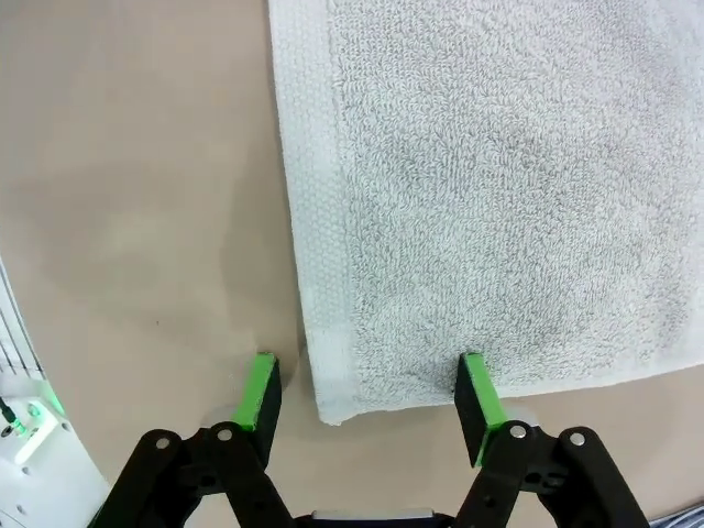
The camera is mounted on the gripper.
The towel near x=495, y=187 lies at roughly 12.0 cm from the camera.
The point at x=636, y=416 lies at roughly 16.4 cm from the camera.
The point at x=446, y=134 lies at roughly 11.3 cm from the camera.
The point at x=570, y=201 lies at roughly 12.1 cm from the camera.
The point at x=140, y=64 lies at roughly 10.3 cm from the camera.
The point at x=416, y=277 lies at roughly 13.3 cm from the camera.
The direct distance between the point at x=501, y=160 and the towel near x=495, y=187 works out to 0.9 cm.
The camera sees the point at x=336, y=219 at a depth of 12.5 cm.
